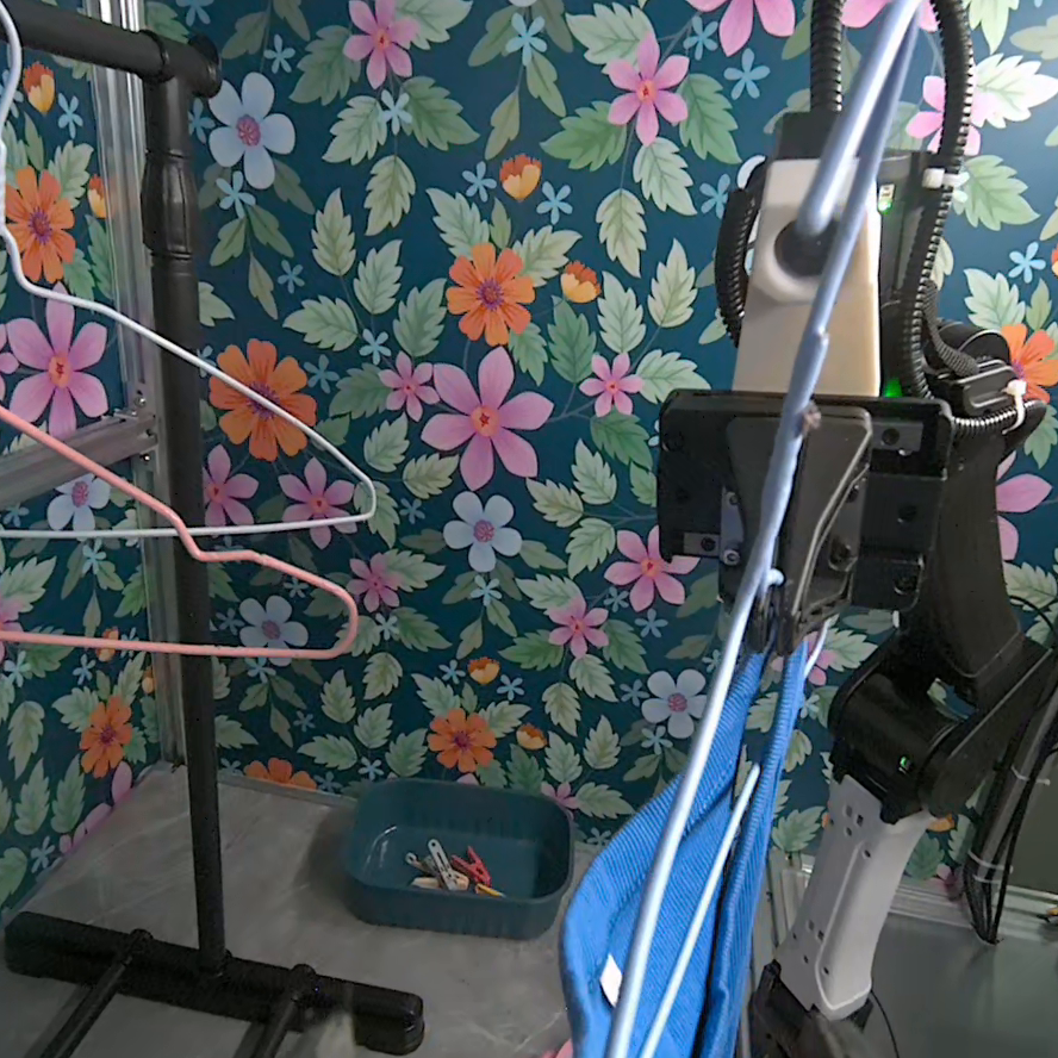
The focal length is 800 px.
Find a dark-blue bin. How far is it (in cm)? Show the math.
Location: (411, 814)
Endpoints: (450, 931), (466, 785)
Apparent span = √((466 - 450)² + (931 - 785)²) = 147 px
Real span ≈ 17.3 cm
Depth = focal length · real span / apparent span = 800 · 17.3 / 147 = 94.1 cm
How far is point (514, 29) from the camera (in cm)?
73.1
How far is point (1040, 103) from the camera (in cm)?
69.9
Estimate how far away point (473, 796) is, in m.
0.97
